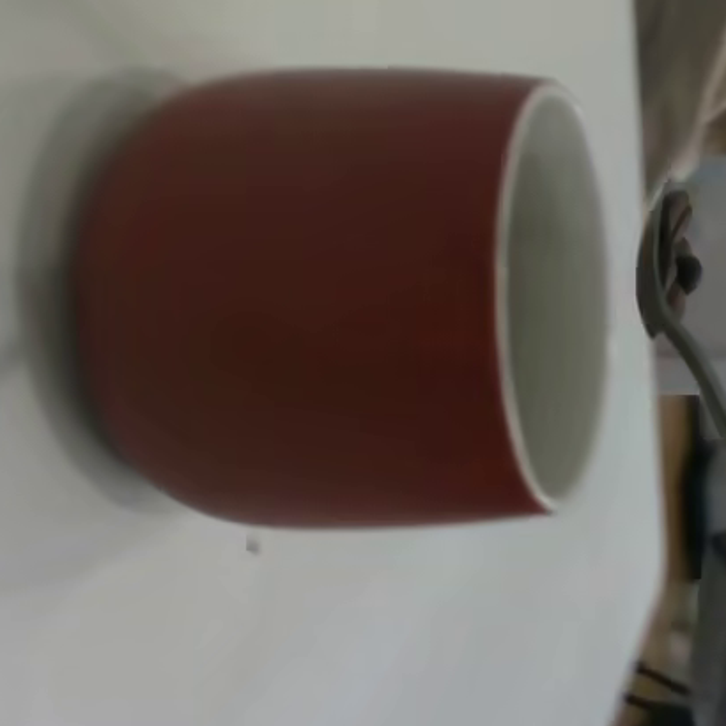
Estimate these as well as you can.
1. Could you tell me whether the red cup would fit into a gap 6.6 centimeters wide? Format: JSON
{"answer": false}
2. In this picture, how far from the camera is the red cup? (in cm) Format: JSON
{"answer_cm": 18.7}
